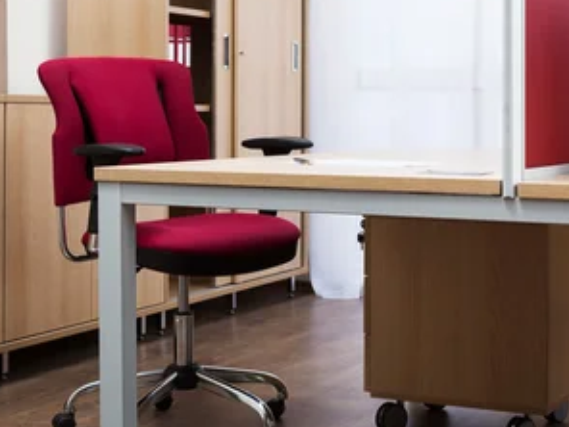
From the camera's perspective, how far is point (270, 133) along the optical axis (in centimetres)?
518

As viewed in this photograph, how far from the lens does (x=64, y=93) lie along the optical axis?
3.34 metres

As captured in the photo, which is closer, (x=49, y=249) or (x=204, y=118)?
(x=49, y=249)

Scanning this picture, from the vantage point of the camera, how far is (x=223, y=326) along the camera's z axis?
481 centimetres

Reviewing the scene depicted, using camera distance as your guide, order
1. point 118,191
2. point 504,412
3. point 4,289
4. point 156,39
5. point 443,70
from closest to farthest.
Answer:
point 118,191, point 504,412, point 4,289, point 156,39, point 443,70

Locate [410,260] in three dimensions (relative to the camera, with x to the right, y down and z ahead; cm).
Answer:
(32, 12, 312)

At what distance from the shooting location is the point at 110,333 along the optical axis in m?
2.26

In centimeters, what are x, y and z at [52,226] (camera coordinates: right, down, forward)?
(-73, 4, 402)

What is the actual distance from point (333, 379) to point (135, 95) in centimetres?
108

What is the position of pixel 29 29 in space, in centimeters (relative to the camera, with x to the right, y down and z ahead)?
(-92, -67, 454)

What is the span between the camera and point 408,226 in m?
3.12

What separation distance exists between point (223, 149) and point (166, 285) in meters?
0.61

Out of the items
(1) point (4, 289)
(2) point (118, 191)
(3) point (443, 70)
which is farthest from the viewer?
(3) point (443, 70)

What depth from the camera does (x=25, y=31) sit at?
14.8 feet

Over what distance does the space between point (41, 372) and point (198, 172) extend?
80.3 inches

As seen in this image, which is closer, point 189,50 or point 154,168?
point 154,168

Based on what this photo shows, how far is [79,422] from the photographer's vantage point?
3.40m

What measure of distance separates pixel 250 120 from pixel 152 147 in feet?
4.81

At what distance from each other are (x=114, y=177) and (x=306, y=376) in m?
1.84

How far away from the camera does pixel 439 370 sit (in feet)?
10.3

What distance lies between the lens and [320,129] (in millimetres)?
5543

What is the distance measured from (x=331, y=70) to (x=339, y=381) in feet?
6.64
